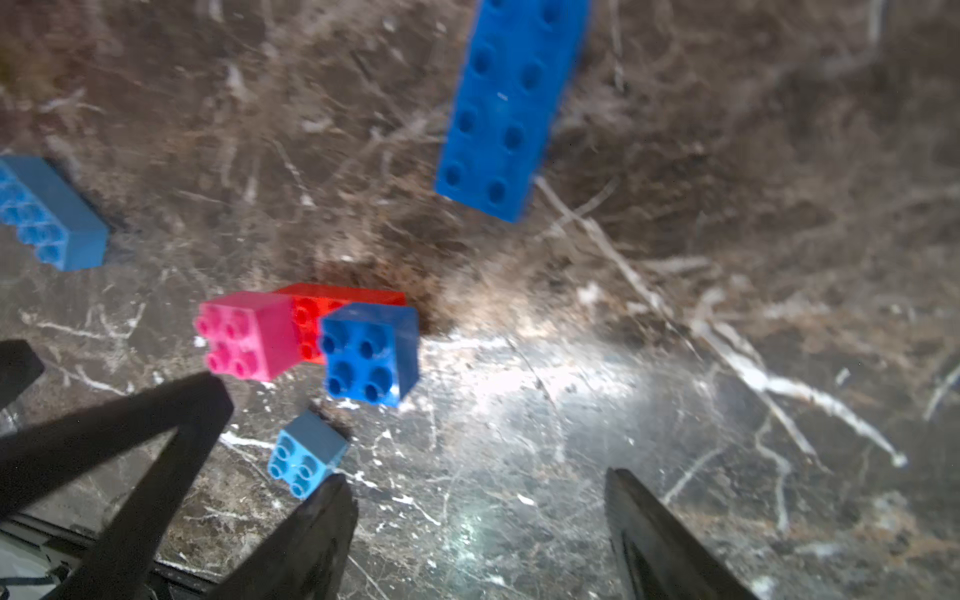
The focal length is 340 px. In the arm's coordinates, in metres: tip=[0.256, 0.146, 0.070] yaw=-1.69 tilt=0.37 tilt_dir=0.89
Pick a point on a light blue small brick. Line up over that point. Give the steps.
Light blue small brick: at (311, 446)
Where the gripper would land: (523, 381)
Offset right in the image: about -0.113 m
Offset up in the image: about -0.049 m
Image right, in the arm's axes = (cos(yaw), sin(yaw)) = (cos(-1.69), sin(-1.69)) = (-0.119, -0.993)
Image up, in the arm's axes = (-sin(yaw), cos(yaw)) = (0.993, -0.119)
Move = offset right * image right + offset up * image up = -0.113 * (-0.119, -0.993) + (-0.049) * (0.993, -0.119) = (-0.035, 0.118) m
Target = tip + move = (0.256, 0.146) + (-0.035, 0.118) = (0.221, 0.264) m
Length of the move = sqrt((-0.035)^2 + 0.118^2) = 0.123 m
Lined up before the move (within 0.02 m)? 0.123 >= 0.02, so no
